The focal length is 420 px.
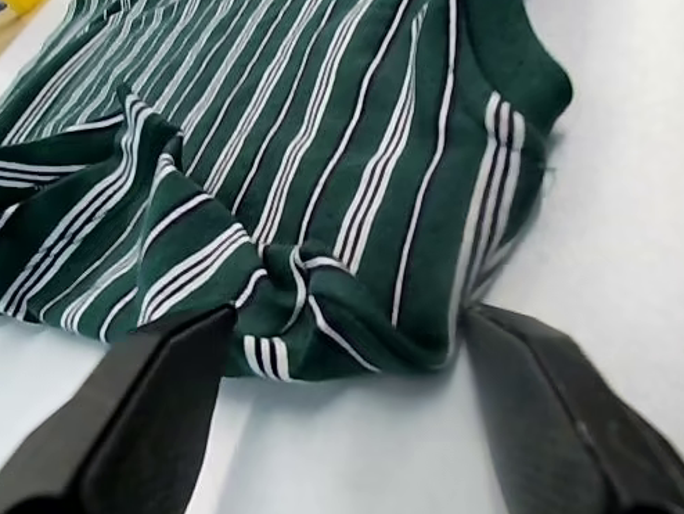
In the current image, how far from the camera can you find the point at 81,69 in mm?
331

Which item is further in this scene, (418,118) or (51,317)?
(51,317)

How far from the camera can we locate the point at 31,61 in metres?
0.405

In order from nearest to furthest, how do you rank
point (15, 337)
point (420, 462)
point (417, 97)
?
point (420, 462) → point (417, 97) → point (15, 337)

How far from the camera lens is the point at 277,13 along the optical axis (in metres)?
0.220

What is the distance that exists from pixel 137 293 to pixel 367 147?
9.3cm

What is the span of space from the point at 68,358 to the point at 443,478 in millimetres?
146

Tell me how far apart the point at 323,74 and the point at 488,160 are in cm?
8.7

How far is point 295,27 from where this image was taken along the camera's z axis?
0.201 metres

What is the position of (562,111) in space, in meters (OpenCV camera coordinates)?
(0.060, -0.039, 0.116)

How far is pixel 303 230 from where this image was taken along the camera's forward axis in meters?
0.126

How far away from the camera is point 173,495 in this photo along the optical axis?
0.237 ft

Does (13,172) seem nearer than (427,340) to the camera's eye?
No

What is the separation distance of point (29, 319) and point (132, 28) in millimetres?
265

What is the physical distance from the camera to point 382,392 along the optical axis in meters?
0.103

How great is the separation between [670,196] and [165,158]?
0.184 meters

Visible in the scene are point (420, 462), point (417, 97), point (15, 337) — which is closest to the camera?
point (420, 462)

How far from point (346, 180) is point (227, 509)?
0.317 feet

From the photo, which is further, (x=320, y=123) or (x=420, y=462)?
(x=320, y=123)

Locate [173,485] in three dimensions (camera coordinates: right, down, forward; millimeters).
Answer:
(-30, 40, 72)

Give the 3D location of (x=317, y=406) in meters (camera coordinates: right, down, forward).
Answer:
(-0.007, 0.041, 0.113)

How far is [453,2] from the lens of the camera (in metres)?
0.135

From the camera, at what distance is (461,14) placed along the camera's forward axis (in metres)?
0.132
